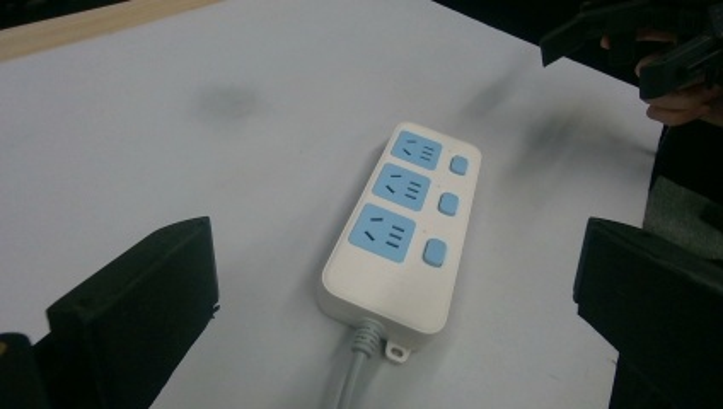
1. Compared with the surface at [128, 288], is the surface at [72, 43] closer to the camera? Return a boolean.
false
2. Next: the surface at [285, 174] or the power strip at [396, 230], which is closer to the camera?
the power strip at [396, 230]
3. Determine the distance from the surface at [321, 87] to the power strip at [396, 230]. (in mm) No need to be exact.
about 196 mm
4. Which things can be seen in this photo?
A white and blue power strip with a grey cable, a pale tabletop, black gripper jaws, and part of a hand near another dark gripper-like object are in view.
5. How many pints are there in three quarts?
Six pints.
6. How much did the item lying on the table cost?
The photo can't tell us what it cost.
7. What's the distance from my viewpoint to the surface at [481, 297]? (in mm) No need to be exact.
about 240 mm
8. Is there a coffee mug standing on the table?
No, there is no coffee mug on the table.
